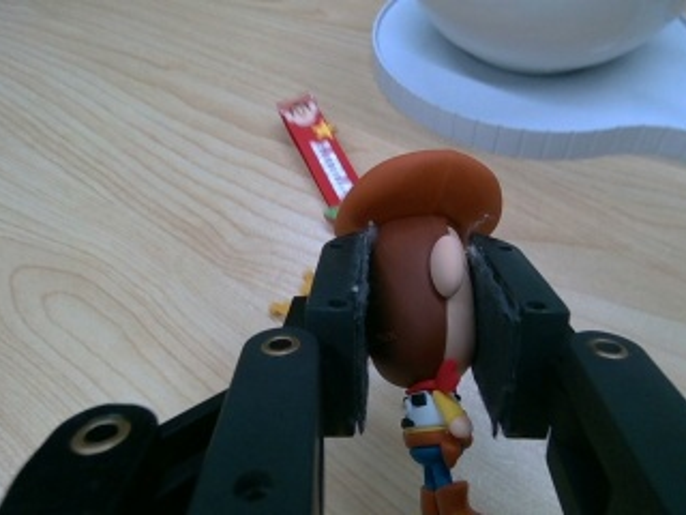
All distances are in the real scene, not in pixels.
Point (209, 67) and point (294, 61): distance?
49 millimeters
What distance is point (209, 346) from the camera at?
162 millimeters
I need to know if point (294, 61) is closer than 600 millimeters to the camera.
yes
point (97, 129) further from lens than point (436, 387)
yes
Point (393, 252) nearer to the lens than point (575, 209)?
yes
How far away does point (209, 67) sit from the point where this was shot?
268 millimeters
